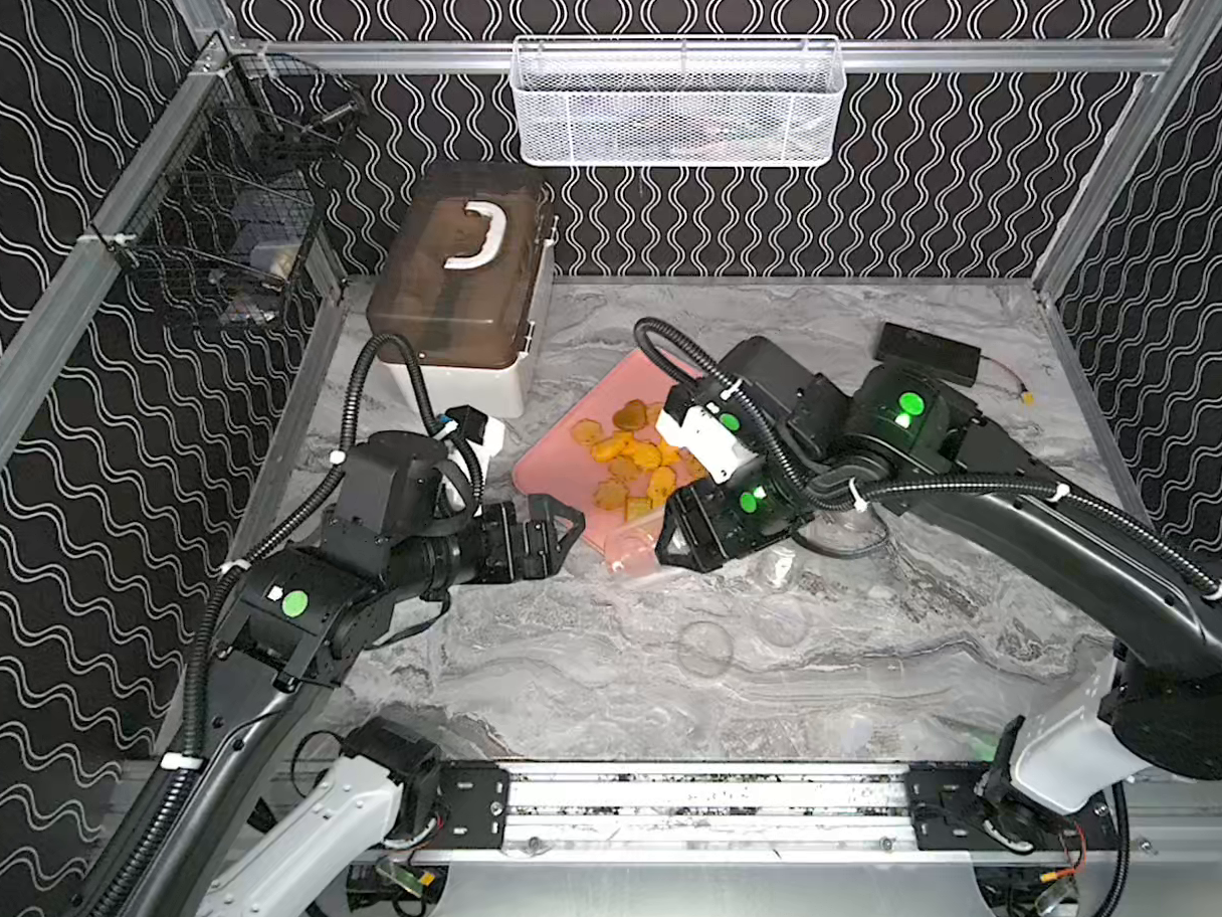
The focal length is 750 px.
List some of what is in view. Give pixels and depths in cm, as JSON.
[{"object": "aluminium base rail", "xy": [470, 806], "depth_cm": 75.7}, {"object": "white wire basket", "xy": [646, 93], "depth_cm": 60.8}, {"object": "black wire basket", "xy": [219, 210], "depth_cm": 95.6}, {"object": "brown lid storage box", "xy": [460, 282], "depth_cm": 108.7}]
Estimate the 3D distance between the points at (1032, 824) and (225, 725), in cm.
64.4
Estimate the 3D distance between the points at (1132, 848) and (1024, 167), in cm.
84.6
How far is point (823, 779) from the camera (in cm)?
78.8
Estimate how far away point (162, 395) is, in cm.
85.0
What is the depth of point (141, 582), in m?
0.807
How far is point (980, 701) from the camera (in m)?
0.831
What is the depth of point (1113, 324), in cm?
108.3
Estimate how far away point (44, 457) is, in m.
0.677
